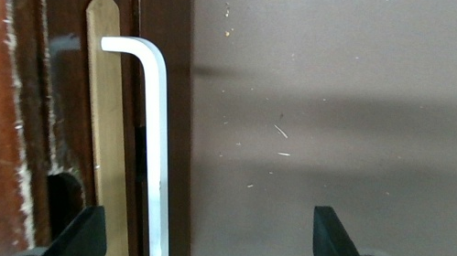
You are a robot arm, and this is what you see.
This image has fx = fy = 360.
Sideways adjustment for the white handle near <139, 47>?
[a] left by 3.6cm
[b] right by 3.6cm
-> [a] left by 3.6cm
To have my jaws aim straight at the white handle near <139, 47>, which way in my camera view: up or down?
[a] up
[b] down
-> [a] up
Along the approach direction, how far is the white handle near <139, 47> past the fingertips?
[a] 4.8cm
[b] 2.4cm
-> [b] 2.4cm
